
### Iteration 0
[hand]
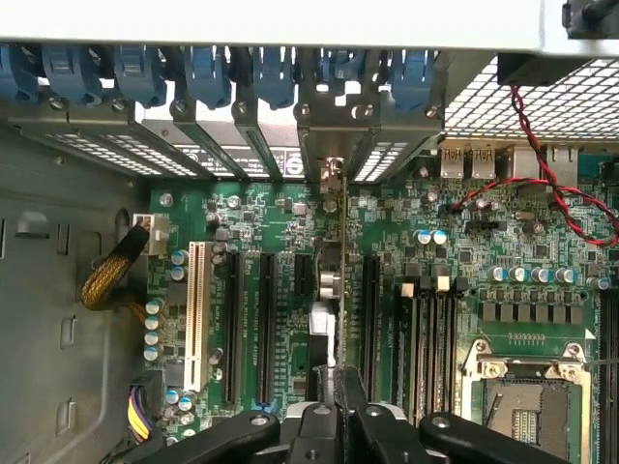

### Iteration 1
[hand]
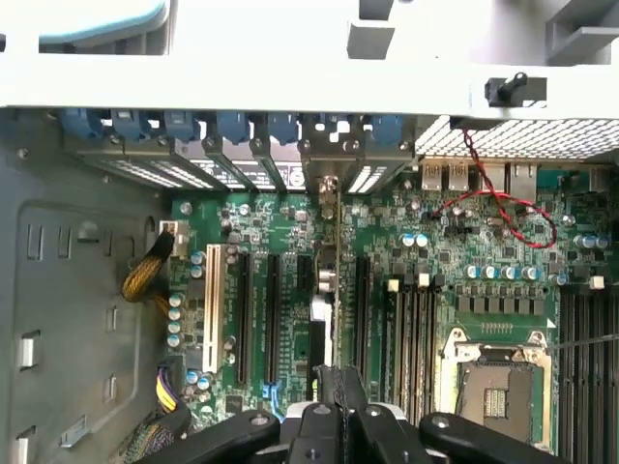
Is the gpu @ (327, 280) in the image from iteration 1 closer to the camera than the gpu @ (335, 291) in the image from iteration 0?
no
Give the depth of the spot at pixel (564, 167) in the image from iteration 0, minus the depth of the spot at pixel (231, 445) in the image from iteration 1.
0.111 meters
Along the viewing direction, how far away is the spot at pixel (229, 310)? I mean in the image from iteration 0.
about 0.229 meters
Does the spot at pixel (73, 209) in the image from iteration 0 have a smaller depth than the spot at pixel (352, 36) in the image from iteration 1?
yes
